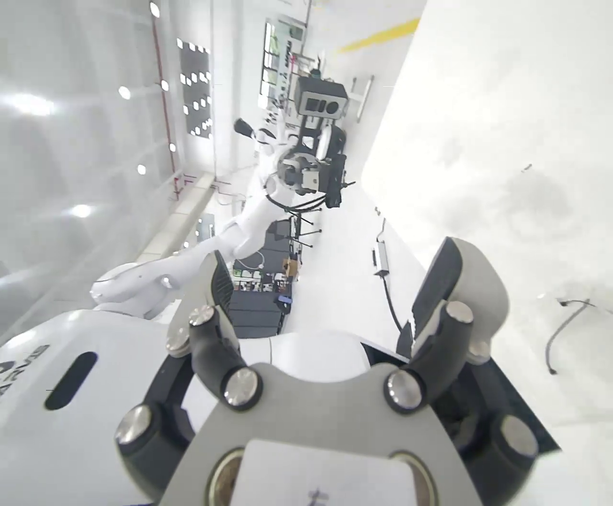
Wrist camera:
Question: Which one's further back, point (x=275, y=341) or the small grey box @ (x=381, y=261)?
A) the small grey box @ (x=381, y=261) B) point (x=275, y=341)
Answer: A

